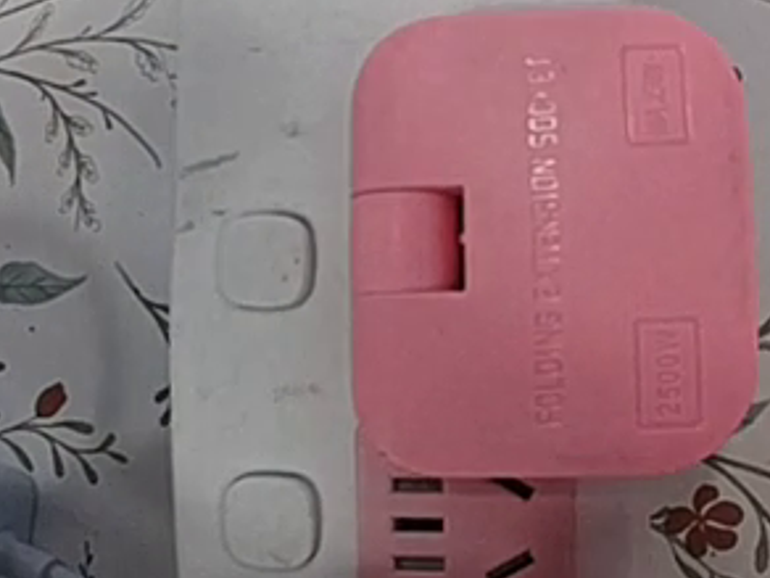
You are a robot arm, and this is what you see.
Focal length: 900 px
In a horizontally flipped copy of this image, which side of the white power strip at [294, 1] would the pink adapter at [557, 289] be on, left or right?
Answer:
left
To shove the pink adapter at [557, 289] toward the middle of the image, which side of it do you press on, left or right?
Answer:
right
